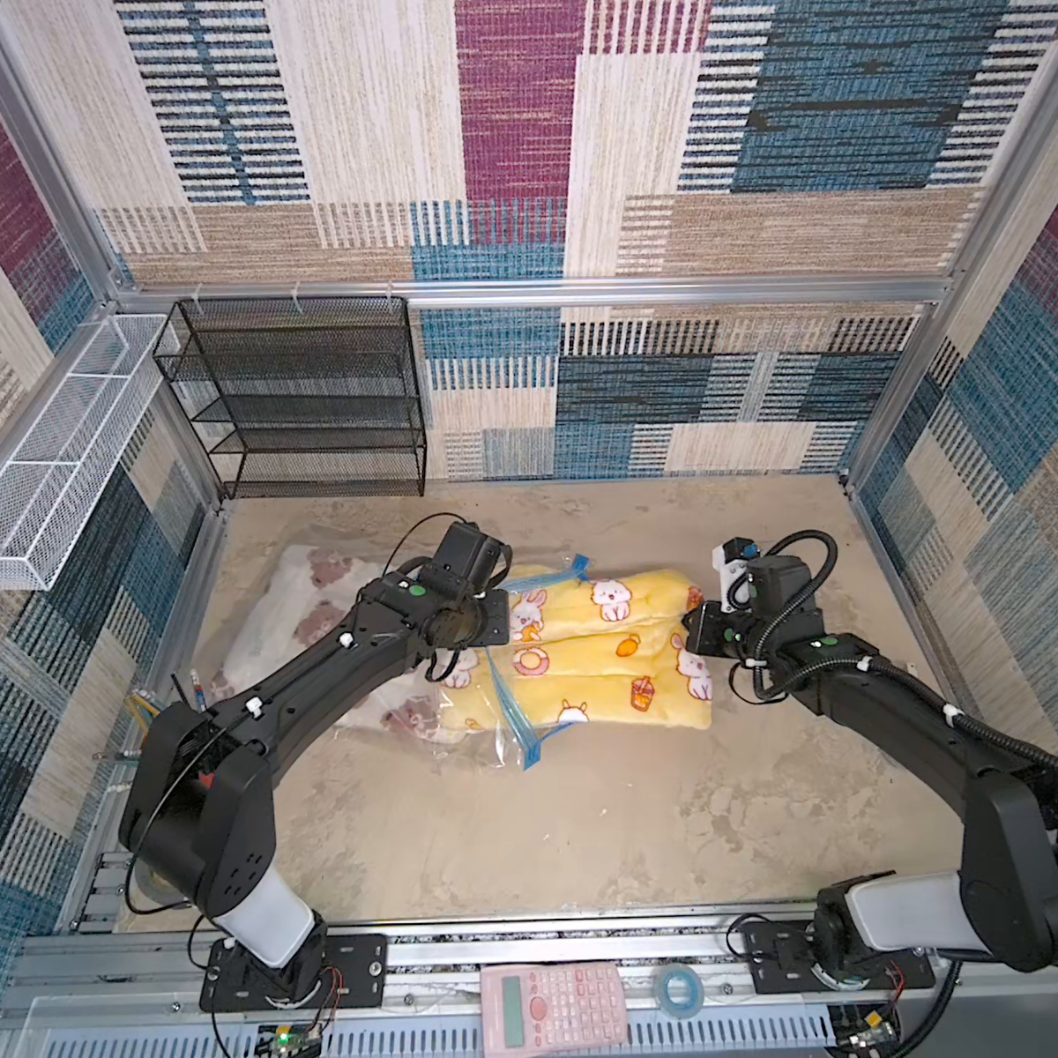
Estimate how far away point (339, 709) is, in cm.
52.6
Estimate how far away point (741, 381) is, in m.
1.11
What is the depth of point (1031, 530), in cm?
84.7
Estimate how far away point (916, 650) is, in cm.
101.5
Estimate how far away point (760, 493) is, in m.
1.22
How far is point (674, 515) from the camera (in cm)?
119.3
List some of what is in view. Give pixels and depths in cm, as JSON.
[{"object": "black wire shelf rack", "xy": [298, 398], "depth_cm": 113.2}]
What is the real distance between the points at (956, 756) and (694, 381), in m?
0.76
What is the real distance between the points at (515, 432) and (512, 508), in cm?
13.5
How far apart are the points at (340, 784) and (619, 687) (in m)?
0.39
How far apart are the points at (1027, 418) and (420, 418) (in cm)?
84.9
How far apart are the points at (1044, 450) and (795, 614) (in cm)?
42.7
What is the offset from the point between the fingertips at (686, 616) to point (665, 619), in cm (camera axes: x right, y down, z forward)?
-3.0, 0.3, -0.5
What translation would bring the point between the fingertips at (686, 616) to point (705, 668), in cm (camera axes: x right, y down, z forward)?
1.8, 6.6, -2.9
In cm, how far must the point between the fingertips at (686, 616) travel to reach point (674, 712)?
13.0
